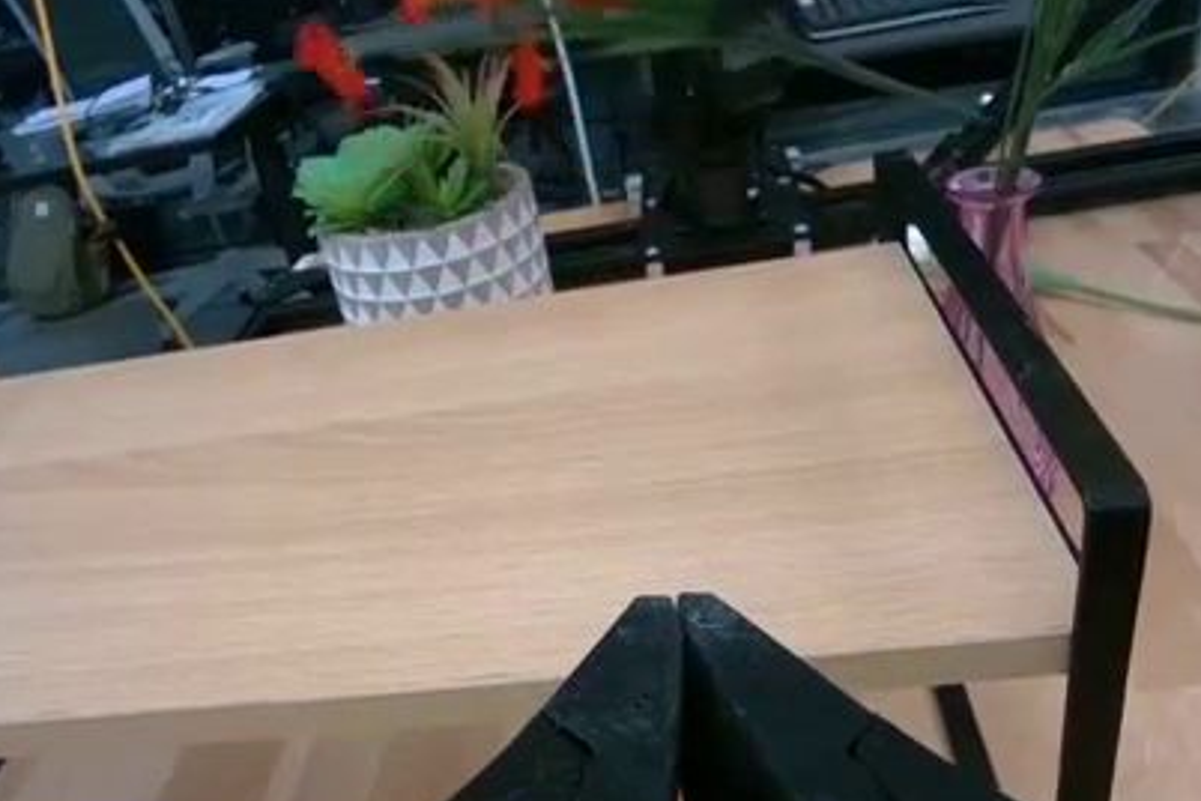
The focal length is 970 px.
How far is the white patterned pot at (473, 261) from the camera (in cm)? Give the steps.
Physical size ≈ 12.8 cm
Opposite edges: (334, 293), (538, 225)
Size in the image = √((538 − 334)² + (293 − 225)²) = 215 px
Depth = focal length × physical size / size in the image = 970 × 12.8 / 215 = 57.7 cm
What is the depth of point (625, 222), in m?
0.777
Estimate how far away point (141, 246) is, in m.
3.051
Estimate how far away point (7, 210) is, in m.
3.283
